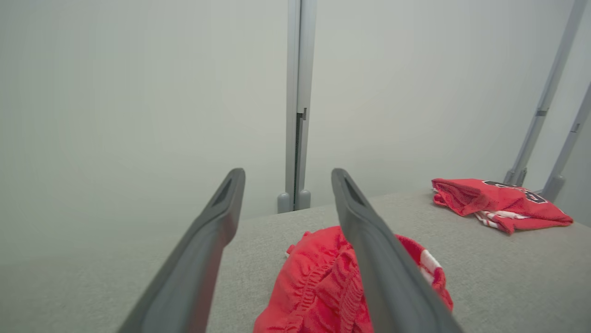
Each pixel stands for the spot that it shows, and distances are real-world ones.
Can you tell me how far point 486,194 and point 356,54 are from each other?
0.416 m

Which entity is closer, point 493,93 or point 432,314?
point 432,314

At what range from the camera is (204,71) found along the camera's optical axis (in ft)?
1.540

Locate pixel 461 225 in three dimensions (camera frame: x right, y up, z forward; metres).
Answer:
(0.293, -0.112, 0.386)

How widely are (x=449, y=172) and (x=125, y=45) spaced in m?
1.003

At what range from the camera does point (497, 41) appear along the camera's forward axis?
64.5 centimetres

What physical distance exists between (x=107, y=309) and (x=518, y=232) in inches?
23.89

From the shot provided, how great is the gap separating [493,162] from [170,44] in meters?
1.124

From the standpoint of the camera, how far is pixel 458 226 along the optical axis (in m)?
0.380

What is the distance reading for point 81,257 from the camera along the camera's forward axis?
30.4 centimetres

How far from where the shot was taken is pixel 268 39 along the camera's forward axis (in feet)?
1.582

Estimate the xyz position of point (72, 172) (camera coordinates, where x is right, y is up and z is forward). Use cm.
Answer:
(-46.5, -2.2, 45.4)

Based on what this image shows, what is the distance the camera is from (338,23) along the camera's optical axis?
0.524 meters

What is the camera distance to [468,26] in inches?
23.83

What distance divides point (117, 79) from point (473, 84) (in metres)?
0.955

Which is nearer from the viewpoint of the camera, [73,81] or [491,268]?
[491,268]

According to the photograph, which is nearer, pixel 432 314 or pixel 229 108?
pixel 432 314

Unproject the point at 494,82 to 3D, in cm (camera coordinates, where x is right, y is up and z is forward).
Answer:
(65.2, 26.0, 70.3)

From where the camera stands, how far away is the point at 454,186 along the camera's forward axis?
17.60 inches

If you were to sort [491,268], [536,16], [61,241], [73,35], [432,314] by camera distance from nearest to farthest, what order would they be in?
[432,314] < [491,268] < [73,35] < [61,241] < [536,16]

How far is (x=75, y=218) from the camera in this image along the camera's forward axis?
19.16 inches

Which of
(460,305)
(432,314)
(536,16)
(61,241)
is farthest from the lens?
(536,16)

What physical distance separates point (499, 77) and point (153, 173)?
1.053m
